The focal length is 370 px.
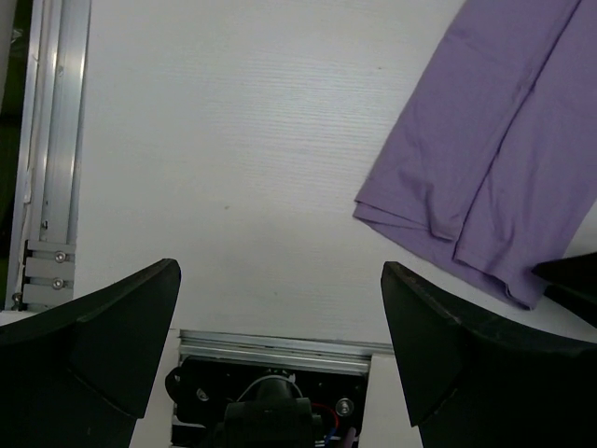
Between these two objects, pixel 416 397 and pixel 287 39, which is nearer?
pixel 416 397

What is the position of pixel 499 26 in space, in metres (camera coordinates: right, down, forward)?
(0.221, -0.213, 0.384)

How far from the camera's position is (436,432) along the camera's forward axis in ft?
0.307

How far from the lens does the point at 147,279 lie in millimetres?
122

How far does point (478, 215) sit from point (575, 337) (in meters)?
0.178

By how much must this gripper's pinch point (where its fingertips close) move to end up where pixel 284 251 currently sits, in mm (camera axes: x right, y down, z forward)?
(-2, 9, 240)

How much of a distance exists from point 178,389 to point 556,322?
418mm

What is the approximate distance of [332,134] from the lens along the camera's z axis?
1.262ft

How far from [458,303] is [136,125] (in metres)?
0.370

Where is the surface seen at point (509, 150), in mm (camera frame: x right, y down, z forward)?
(234, -82, 389)

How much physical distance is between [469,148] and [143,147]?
0.344 metres

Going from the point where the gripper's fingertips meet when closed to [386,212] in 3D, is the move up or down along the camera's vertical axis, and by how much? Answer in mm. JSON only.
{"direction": "up", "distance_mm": 33}

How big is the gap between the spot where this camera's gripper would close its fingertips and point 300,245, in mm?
240

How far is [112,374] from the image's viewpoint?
98 mm

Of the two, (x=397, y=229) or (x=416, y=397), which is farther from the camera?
(x=397, y=229)

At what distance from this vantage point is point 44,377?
0.072m

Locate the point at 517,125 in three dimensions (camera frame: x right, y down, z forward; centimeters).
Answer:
(24.3, -11.0, 39.0)

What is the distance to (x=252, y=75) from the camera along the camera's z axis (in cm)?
37.9

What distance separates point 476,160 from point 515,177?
4.8 cm

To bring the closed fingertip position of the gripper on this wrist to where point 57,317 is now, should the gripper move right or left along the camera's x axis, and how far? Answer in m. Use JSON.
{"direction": "left", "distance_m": 0.051}

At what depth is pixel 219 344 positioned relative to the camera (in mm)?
392

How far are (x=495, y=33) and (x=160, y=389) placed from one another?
0.520 metres

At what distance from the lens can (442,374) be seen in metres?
0.089

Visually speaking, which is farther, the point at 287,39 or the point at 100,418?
the point at 287,39

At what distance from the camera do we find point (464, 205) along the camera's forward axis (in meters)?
0.388
